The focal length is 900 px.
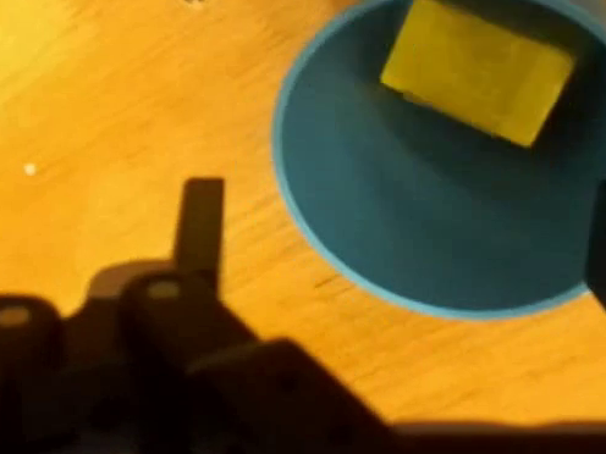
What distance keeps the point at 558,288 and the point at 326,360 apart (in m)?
0.168

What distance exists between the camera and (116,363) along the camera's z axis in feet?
0.372

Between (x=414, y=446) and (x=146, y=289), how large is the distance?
0.046 meters

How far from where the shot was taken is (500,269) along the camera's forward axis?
0.196 metres

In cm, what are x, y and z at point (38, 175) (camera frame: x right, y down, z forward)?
(-10.1, -2.0, 33.8)

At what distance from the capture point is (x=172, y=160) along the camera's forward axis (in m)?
0.316

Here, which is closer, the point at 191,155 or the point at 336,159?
the point at 336,159

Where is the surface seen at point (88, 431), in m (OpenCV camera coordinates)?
(-0.027, 0.026, 0.116)

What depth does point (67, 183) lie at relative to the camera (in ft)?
1.101

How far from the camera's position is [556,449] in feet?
0.318

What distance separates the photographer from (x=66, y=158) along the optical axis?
330 millimetres

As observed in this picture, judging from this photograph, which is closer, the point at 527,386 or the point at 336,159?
the point at 336,159

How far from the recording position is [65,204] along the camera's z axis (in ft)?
1.120

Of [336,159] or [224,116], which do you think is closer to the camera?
[336,159]

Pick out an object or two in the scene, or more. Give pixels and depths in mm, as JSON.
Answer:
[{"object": "blue cup", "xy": [453, 244], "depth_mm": 204}, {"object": "yellow block", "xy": [479, 70], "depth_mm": 194}]

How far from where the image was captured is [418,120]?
9.13 inches

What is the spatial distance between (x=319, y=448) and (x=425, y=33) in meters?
0.126

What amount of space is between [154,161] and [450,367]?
12.8 cm
